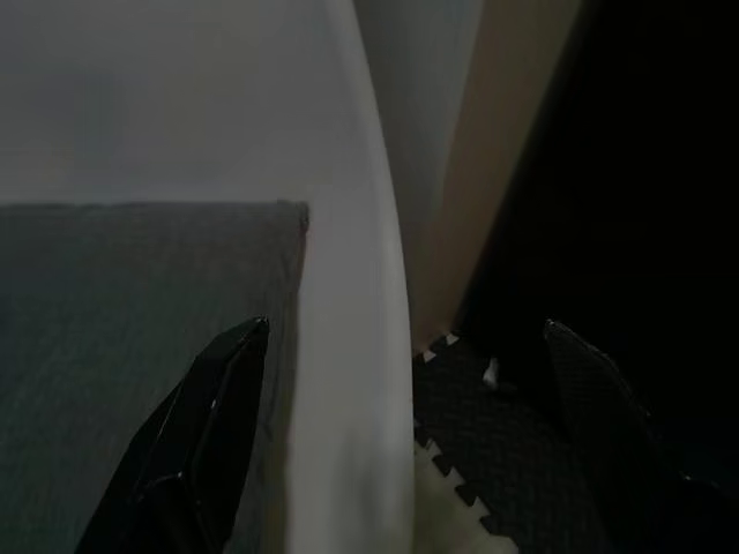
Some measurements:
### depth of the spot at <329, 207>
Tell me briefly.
Looks like 426mm.

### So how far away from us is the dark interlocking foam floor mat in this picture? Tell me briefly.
Estimated at 756mm.

